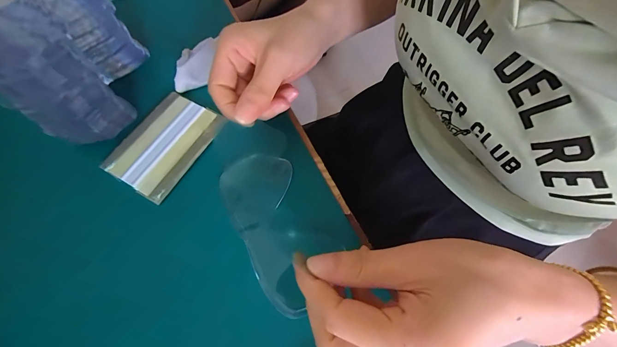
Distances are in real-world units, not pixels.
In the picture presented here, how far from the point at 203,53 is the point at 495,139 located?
274 mm

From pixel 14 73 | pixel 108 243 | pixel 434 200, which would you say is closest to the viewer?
pixel 14 73

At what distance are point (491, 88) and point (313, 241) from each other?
165 mm

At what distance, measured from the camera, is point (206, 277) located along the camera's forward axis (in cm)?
81.4

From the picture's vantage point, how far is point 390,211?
0.328 metres

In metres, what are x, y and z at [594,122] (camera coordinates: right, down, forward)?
(0.135, -0.024, 0.131)

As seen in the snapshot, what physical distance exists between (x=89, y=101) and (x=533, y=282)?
0.337m

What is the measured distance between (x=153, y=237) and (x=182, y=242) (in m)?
0.079

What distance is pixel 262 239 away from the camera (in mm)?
226

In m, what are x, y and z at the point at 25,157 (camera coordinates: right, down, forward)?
(-0.426, -0.024, 0.417)

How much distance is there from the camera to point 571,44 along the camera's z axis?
0.120 m

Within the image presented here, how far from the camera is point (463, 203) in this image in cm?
29.4

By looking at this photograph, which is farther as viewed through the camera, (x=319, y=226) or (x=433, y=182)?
(x=433, y=182)

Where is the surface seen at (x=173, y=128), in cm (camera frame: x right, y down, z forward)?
(-13.1, -4.4, 27.0)

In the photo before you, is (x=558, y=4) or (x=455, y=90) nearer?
(x=558, y=4)

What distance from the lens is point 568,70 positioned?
12.0 centimetres

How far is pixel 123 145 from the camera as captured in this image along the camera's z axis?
26.5 centimetres

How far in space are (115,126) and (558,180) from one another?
342mm

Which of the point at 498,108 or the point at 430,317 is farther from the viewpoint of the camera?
the point at 498,108

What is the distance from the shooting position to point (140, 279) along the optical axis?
0.710 m

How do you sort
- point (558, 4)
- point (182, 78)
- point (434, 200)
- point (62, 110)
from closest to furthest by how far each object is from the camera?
point (558, 4)
point (62, 110)
point (182, 78)
point (434, 200)

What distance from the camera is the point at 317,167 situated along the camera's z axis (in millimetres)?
256

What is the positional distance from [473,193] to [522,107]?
14.4 centimetres
